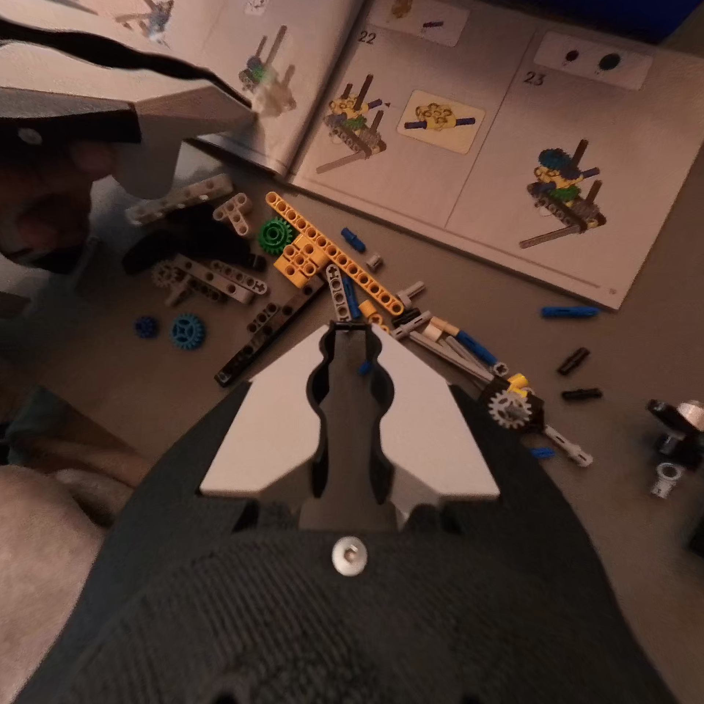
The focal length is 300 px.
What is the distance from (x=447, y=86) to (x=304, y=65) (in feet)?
0.26

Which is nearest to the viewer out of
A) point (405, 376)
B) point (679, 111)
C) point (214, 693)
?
point (214, 693)

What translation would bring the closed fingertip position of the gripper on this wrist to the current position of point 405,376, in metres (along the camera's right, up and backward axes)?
(0.018, -0.022, 0.055)

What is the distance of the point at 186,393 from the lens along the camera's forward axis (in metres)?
0.18

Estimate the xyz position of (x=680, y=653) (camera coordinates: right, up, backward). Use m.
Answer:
(0.156, -0.143, -0.140)

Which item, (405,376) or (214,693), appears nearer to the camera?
(214,693)

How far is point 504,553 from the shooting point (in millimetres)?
54

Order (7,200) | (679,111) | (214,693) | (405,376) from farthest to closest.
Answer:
(679,111) > (7,200) > (405,376) > (214,693)

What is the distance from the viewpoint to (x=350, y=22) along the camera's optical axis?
0.16m

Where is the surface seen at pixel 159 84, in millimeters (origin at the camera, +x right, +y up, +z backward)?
(-83, 115, -127)

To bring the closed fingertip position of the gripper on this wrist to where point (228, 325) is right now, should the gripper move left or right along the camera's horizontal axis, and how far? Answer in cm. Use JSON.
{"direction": "left", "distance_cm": 7.6}

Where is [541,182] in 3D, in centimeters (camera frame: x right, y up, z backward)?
(9.9, 8.8, -15.4)

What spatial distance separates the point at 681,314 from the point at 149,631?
0.738ft

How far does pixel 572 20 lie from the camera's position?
0.16 meters

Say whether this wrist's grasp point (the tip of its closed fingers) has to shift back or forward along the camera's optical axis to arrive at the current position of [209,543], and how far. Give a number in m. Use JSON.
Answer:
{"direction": "back", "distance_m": 0.098}

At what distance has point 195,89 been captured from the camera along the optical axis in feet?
0.45

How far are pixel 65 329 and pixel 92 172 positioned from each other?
0.393 ft

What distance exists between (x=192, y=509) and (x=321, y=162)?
0.18m

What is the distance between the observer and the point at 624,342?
0.15 meters

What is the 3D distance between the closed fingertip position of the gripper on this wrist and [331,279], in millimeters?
34

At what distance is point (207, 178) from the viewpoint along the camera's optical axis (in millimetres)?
185

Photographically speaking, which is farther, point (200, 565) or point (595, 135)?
point (595, 135)

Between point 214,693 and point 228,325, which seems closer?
point 214,693

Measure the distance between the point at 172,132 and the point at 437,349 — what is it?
0.537 feet

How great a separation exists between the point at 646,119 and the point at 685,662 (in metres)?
0.26

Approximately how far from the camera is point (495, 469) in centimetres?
6.8

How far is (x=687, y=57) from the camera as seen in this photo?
0.477ft
